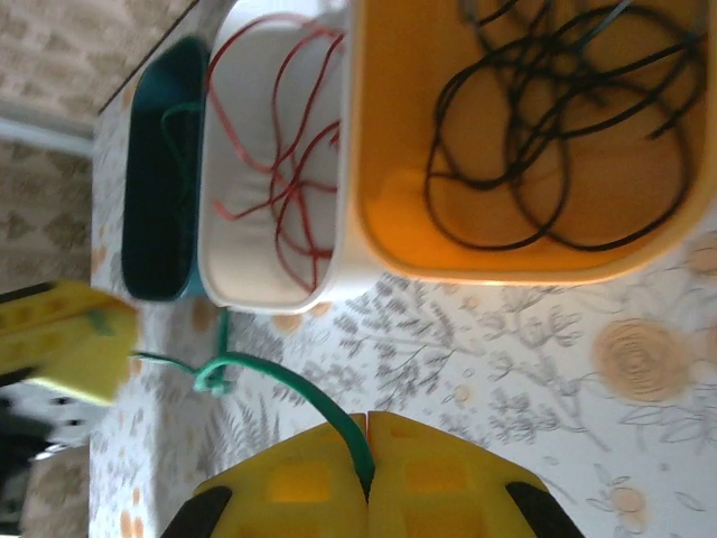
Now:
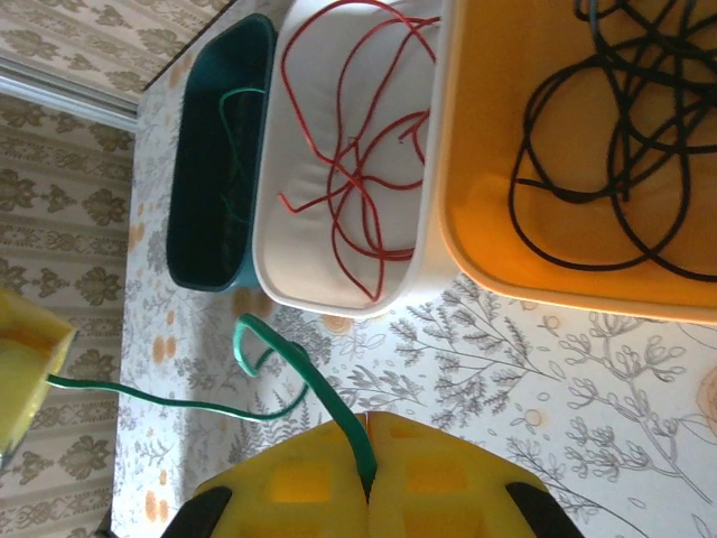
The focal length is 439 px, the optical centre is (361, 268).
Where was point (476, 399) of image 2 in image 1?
[412, 382]
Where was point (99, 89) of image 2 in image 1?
[52, 114]
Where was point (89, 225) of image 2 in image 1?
[51, 251]
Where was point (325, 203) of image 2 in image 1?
[267, 209]
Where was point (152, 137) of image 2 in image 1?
[109, 159]
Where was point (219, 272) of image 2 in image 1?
[173, 284]
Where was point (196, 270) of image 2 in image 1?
[150, 284]
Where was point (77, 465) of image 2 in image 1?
[52, 493]
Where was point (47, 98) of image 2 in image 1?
[1, 127]
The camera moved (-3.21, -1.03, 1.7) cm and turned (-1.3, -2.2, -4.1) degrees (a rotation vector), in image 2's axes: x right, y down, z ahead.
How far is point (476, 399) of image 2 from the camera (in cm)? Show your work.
Match in image 1: (412, 382)
Lens distortion: small
Without the rotation = (412, 382) rotated by (1.3, 2.2, 4.1) degrees = (421, 376)
Parallax in x = 421 - 476 = -55 px
Pixels from centre = 421 - 361 = 60 px
Depth = (focal length · move right - pixels from centre · move ahead) / parallax = (439 · (-3.21) - 60 · 1.7) / (-55) = (-1409.19 - 102) / (-55) = -1511.19 / (-55) = 27.5 cm
